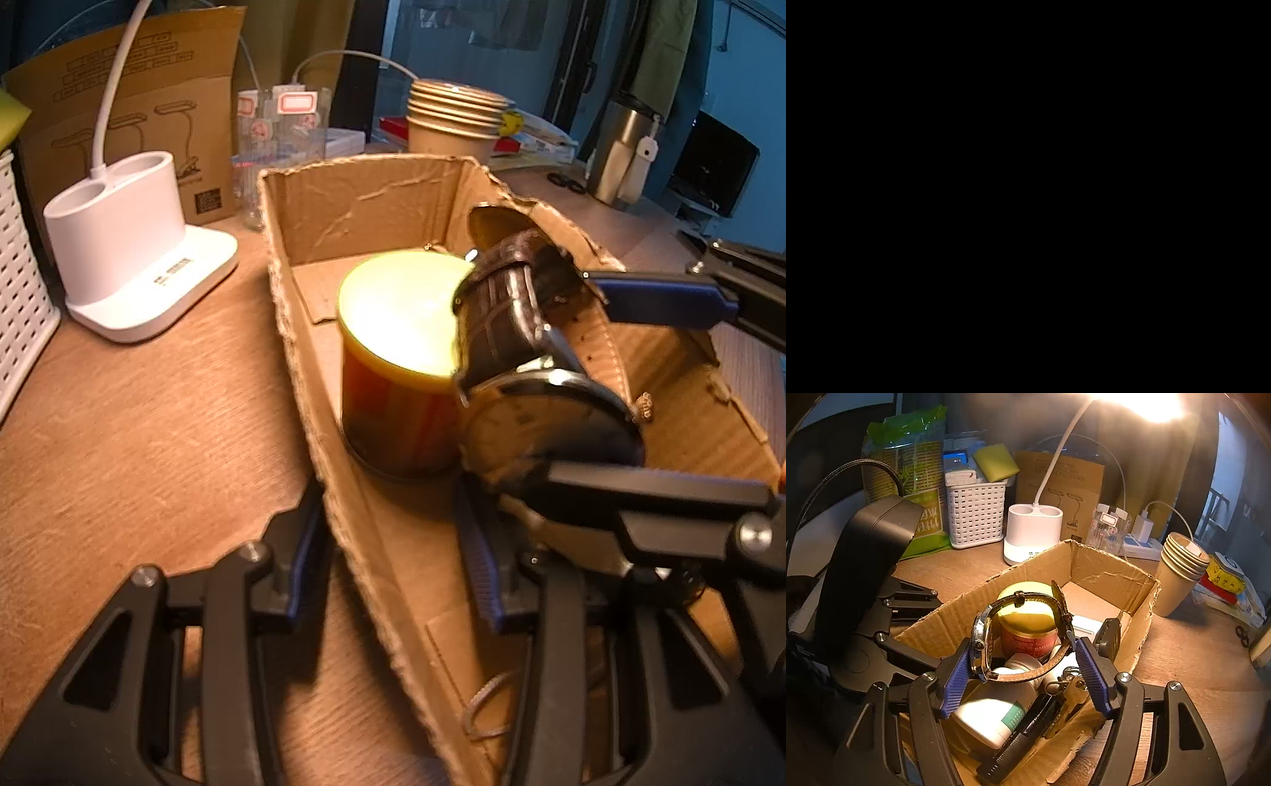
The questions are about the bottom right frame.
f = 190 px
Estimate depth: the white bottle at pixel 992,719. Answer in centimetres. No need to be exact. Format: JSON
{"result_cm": 9}
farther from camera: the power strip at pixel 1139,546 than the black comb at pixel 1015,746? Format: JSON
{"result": true}
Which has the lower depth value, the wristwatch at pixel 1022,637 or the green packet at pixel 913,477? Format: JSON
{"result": "wristwatch"}
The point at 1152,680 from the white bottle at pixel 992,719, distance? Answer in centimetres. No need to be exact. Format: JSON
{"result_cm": 18}
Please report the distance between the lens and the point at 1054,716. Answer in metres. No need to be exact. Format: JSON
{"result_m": 0.12}
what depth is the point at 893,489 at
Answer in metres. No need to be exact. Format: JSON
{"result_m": 0.20}
